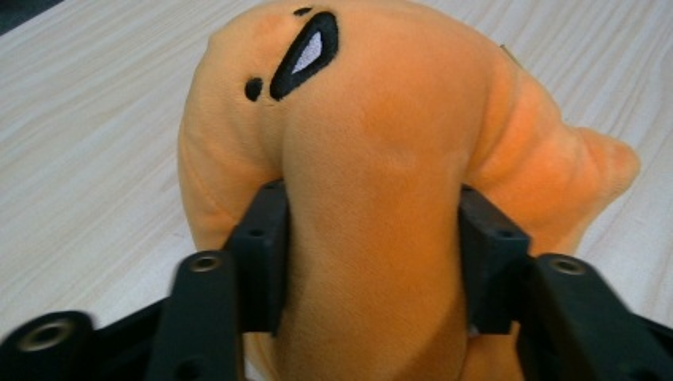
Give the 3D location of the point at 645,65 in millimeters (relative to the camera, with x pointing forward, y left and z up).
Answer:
(197, -178, 72)

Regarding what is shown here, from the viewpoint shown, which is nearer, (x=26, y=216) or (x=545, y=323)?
(x=545, y=323)

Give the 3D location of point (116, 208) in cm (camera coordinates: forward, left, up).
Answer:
(17.0, 10.9, -0.9)

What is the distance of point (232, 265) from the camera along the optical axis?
0.223ft

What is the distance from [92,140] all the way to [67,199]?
3.6cm

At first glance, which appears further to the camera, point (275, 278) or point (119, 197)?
point (119, 197)

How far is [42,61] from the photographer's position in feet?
0.714

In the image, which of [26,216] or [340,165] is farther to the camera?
[26,216]

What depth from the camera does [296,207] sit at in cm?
8.6

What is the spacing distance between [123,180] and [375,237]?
0.154 metres

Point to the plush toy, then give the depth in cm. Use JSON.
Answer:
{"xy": [381, 143], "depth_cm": 7.9}

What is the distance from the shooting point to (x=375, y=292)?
0.080 meters

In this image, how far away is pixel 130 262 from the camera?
158 millimetres

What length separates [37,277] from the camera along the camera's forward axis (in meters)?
0.156

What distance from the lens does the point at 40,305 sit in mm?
151

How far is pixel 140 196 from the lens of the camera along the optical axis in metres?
0.173

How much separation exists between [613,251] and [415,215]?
0.127 m

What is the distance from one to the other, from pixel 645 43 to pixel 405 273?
9.23 inches
